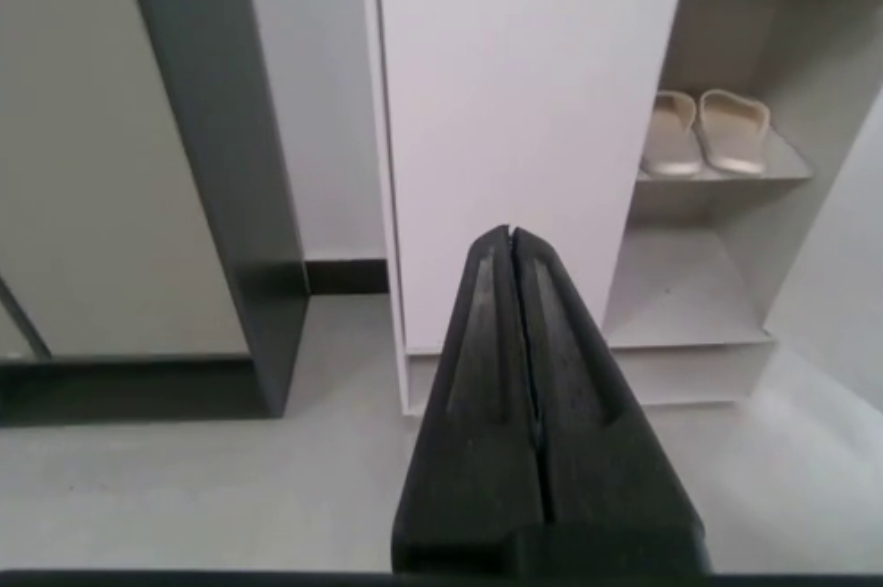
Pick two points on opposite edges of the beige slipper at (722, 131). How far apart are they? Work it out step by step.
True size ≈ 7.3 cm
Opposite edges: (699, 130), (765, 134)
Apparent size = sqrt((765 - 699)^2 + (134 - 130)^2) = 66 px
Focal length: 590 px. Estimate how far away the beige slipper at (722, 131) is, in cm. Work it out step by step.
Depth = focal length * true size / apparent size = 590 * 7.3 / 66 = 65.3 cm
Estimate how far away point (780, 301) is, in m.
0.645
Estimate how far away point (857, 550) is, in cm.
64.0
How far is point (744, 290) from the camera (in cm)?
72.0
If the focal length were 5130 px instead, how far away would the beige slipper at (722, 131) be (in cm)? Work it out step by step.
Depth = focal length * true size / apparent size = 5130 * 7.3 / 66 = 567.4 cm
